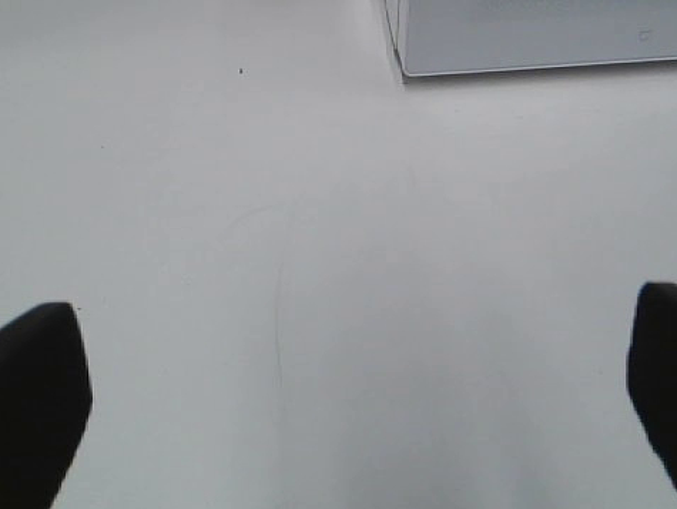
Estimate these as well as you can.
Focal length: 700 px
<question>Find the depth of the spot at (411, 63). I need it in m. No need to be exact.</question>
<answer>0.50 meters</answer>
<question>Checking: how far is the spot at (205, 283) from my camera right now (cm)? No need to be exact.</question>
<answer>42 centimeters</answer>
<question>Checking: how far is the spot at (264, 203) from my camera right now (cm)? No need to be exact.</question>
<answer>46 centimeters</answer>
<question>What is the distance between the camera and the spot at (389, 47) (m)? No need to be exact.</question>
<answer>0.56 meters</answer>
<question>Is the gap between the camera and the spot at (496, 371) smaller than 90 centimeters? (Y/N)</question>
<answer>Y</answer>
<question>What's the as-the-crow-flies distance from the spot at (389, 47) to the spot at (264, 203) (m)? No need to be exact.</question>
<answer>0.19 meters</answer>
